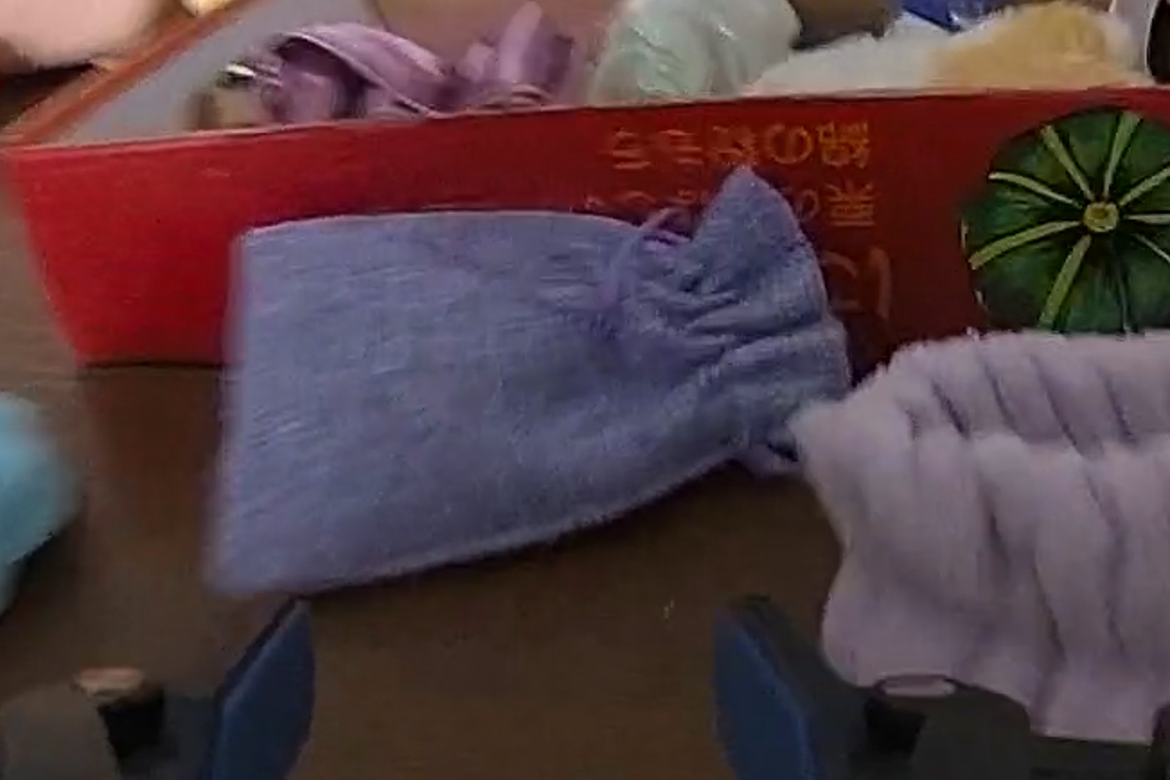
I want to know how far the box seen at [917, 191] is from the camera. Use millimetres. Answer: ~278 mm
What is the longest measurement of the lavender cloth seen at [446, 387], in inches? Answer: ~5.2 in
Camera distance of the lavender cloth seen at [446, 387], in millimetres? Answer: ~266 mm
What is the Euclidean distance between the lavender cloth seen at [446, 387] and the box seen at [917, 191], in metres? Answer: ~0.109 m
